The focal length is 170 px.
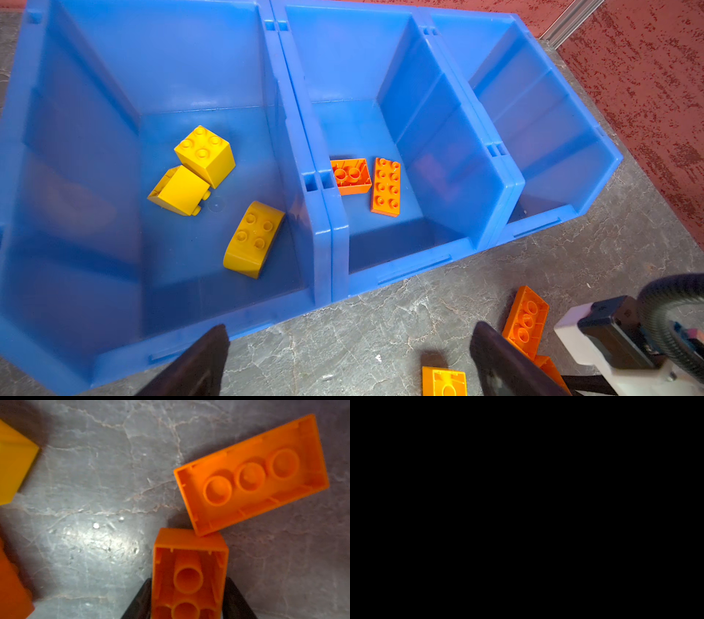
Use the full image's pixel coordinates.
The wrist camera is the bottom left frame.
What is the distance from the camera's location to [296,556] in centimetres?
9.3

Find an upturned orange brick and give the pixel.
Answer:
[187, 588]

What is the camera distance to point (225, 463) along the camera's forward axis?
0.241 feet

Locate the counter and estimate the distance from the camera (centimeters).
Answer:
[106, 479], 8.9 centimeters

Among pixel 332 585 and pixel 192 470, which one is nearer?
pixel 192 470

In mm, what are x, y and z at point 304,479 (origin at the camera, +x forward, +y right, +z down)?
(74, 62, -14)

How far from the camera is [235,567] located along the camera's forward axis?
0.319 ft

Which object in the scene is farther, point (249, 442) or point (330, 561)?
point (330, 561)

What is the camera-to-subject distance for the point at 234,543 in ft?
0.31

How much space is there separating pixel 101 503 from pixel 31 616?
81 mm

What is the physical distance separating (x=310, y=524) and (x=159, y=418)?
0.10 meters

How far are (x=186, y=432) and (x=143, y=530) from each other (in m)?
0.05

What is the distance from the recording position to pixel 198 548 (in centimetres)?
7.4

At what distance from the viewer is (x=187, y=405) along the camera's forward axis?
0.255ft

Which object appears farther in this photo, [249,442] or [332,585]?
[332,585]

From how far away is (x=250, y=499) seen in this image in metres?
0.08

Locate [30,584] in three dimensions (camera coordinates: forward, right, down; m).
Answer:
(0.107, -0.083, 0.040)

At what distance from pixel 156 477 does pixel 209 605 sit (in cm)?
6.3

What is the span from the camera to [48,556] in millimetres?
101
